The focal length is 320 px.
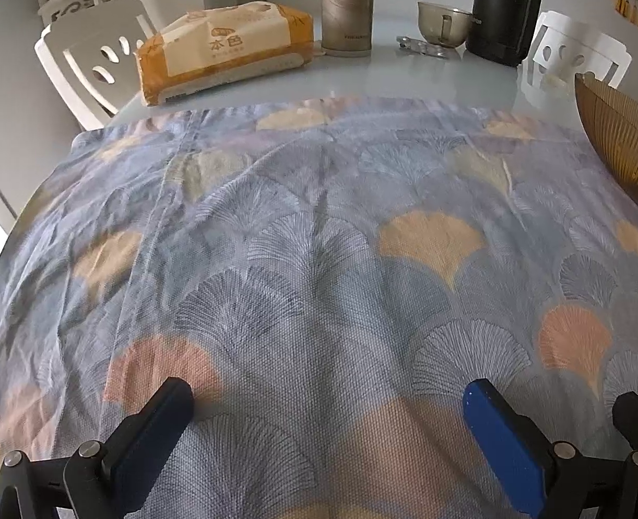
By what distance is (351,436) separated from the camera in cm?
9.7

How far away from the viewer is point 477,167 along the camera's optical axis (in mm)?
196

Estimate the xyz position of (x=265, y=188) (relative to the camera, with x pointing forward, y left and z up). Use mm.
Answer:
(176, 30, 40)

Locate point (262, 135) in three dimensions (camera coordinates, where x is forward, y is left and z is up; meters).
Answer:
(0.217, 0.040, 0.090)

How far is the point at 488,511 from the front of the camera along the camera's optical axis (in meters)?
0.074

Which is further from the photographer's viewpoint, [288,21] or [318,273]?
[288,21]

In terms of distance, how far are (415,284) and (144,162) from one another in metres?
0.203

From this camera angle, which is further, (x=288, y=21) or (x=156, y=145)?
(x=288, y=21)

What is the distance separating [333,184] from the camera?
17.9 centimetres

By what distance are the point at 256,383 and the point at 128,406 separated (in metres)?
0.055

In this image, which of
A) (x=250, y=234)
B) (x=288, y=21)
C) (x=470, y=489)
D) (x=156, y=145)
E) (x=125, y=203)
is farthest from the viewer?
(x=288, y=21)

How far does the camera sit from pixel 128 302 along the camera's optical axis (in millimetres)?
131

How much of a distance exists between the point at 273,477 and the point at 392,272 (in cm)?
9.7

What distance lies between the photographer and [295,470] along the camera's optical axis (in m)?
0.089

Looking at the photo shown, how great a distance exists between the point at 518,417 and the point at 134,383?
0.451 ft

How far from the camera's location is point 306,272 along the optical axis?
0.458ft

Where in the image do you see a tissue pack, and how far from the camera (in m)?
(224, 49), 0.273 m

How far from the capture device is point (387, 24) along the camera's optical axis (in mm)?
587

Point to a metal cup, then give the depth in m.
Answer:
(444, 23), 0.407 m
